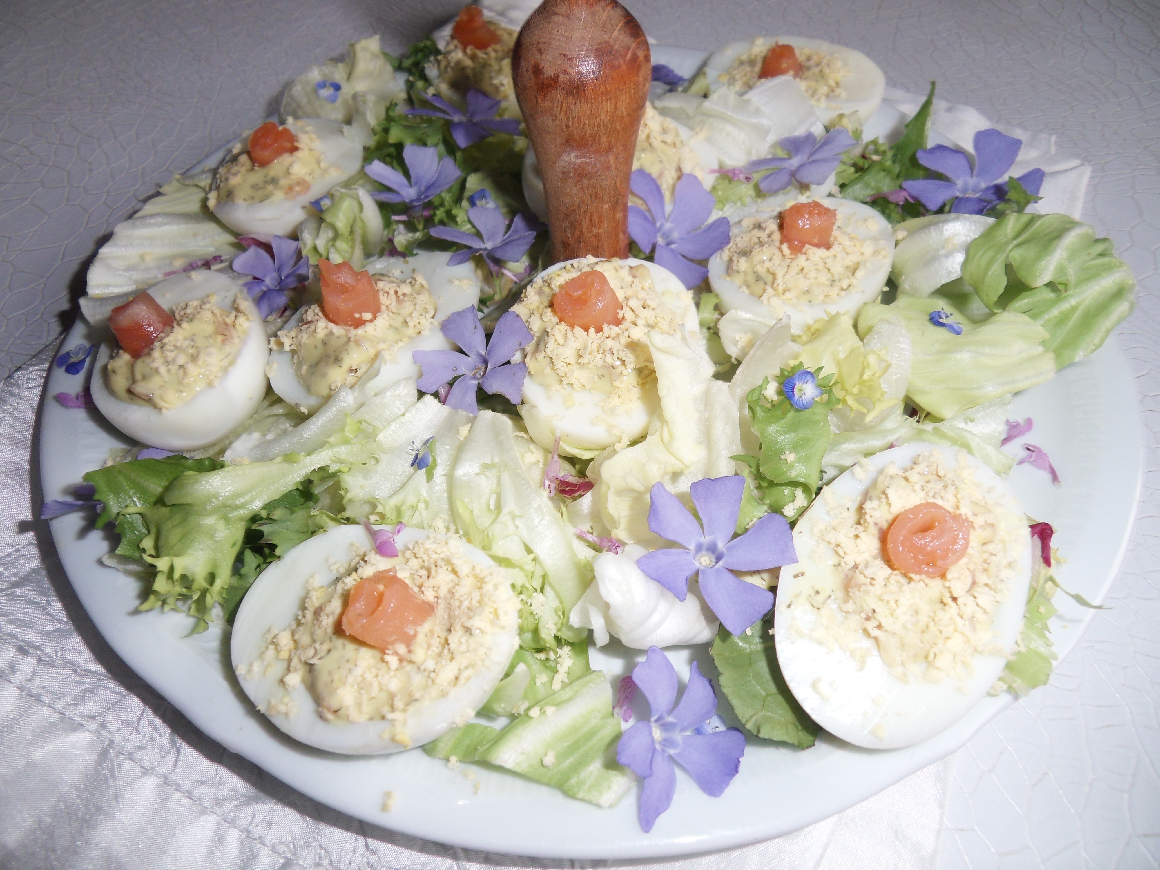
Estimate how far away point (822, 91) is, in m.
0.245
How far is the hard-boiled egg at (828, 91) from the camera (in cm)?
25.9
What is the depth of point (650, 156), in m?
0.221
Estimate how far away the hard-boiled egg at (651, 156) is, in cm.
23.5
